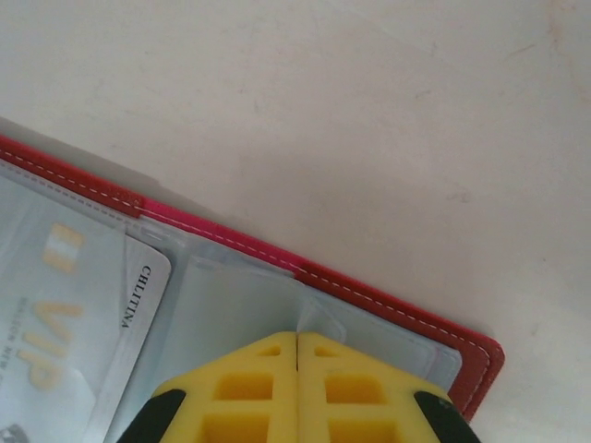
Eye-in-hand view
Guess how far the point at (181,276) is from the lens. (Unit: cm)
Somewhere near 9.5 centimetres.
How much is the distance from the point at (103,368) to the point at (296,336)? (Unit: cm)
5.3 centimetres
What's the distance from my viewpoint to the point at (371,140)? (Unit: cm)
Around 9.1 centimetres.
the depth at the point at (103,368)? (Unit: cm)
It's about 9.6 centimetres away.
